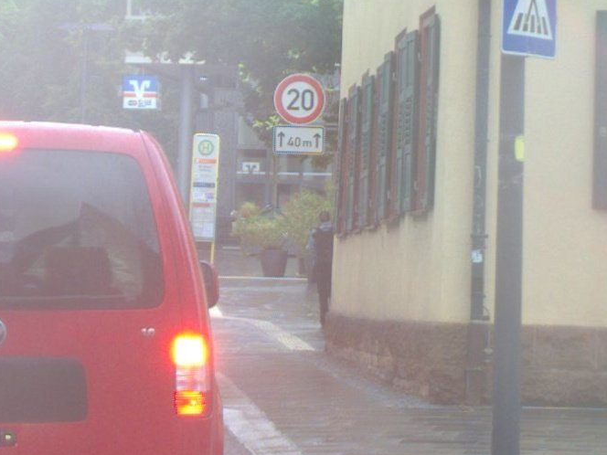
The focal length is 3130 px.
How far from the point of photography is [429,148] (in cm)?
2738

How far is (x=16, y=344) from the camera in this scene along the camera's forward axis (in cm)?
1103

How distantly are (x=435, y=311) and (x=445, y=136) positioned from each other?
1.50 meters

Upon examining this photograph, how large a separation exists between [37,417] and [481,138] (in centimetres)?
1359

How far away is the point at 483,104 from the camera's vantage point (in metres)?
24.4

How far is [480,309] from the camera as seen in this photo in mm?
24347

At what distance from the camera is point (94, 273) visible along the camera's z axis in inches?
438

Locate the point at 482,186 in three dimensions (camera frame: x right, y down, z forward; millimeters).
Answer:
(1390, -314, 24360)

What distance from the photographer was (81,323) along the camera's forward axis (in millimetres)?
11102

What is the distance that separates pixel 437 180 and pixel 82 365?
15.8 meters

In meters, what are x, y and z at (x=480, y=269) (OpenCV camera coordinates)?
(1.37, 0.33, 24.36)

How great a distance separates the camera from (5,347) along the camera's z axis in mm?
11053

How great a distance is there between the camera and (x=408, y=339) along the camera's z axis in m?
28.6

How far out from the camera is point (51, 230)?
36.2 feet

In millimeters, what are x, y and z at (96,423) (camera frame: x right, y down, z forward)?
(-736, 691, 11113)
